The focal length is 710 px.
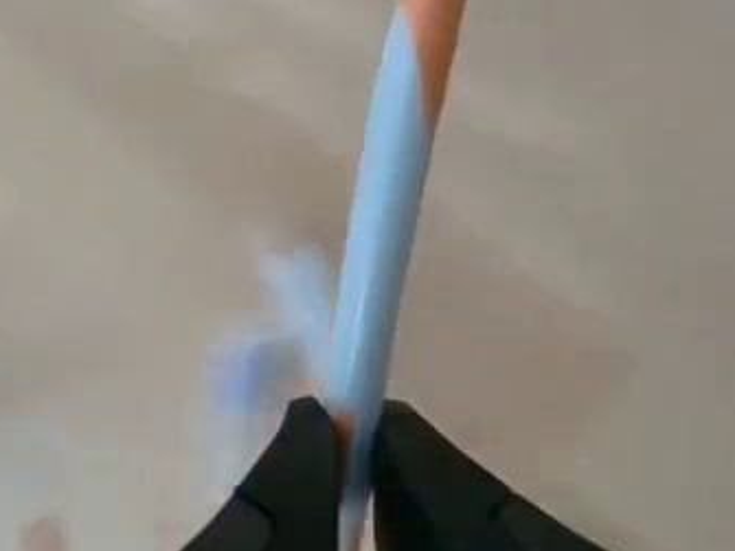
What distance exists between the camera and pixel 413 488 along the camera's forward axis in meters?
0.077

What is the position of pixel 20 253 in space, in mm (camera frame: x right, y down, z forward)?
(-171, -11, 336)

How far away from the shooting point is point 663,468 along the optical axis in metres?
0.211

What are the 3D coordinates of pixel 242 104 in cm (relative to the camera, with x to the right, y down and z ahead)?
(-4.9, -6.6, 27.4)

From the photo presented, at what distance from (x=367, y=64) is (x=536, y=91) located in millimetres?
59

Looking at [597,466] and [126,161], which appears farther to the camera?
[126,161]

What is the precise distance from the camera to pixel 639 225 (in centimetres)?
21.3

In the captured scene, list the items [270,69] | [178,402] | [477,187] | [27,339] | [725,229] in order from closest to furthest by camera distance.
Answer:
[725,229], [477,187], [270,69], [178,402], [27,339]

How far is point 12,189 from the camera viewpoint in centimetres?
33.8

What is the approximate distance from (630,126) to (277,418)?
0.511ft

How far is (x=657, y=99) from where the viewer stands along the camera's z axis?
21.1 cm

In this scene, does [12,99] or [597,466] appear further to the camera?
[12,99]

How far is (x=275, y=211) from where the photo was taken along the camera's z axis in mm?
268

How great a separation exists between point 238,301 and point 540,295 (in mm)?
116

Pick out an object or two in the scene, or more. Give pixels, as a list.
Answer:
- white-and-orange toothbrush [387,187]

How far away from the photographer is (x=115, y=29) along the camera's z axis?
0.305 m

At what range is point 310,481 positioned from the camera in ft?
0.249

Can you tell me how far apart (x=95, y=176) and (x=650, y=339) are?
23.4 centimetres
